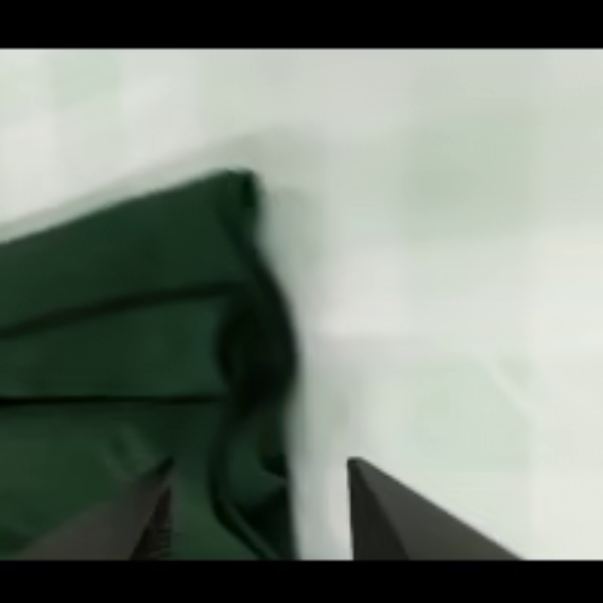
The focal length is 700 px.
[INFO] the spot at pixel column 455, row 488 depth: 24.4 cm
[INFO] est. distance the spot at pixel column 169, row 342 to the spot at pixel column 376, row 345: 8.6 cm
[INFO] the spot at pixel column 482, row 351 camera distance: 23.4 cm
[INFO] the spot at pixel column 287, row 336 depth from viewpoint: 26.8 cm
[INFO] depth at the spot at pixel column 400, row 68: 23.3 cm
